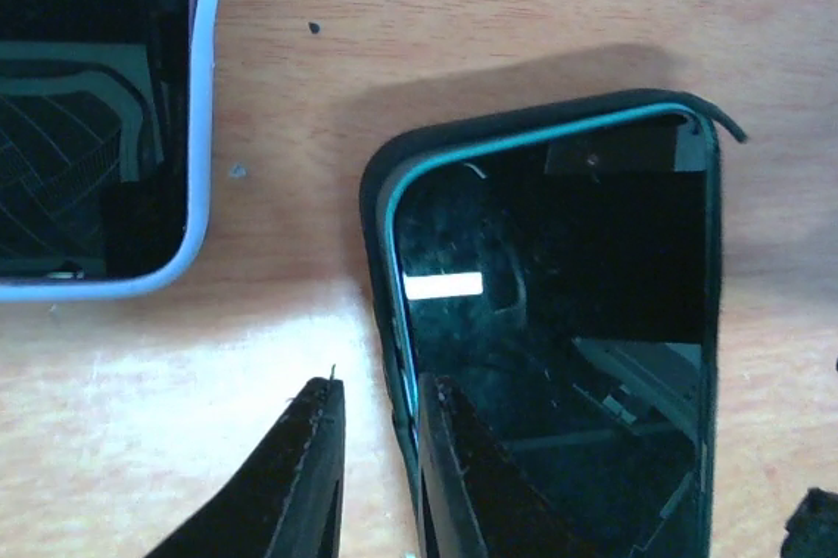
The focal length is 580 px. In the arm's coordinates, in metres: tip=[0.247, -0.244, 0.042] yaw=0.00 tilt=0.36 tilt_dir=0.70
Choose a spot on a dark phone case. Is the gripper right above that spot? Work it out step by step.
Dark phone case: at (423, 142)
Spot straight below the gripper: (342, 330)
Offset right in the picture ≈ 0.014 m
Offset up in the picture ≈ 0.041 m
Picture right, in the arm's axes = (cos(yaw), sin(yaw)) = (cos(0.00), sin(0.00)) = (1.000, 0.000)
Picture up, in the arm's axes = (-sin(yaw), cos(yaw)) = (0.000, 1.000)
Move = offset right × picture right + offset up × picture up = 0.014 × (1.000, 0.000) + 0.041 × (0.000, 1.000) = (0.014, 0.041) m
Target = tip + move = (0.247, -0.244) + (0.014, 0.041) = (0.261, -0.203) m
Length of the move = √(0.014² + 0.041²) = 0.043 m
Lined up (within 0.02 m)? 0.043 ≥ 0.02, so no
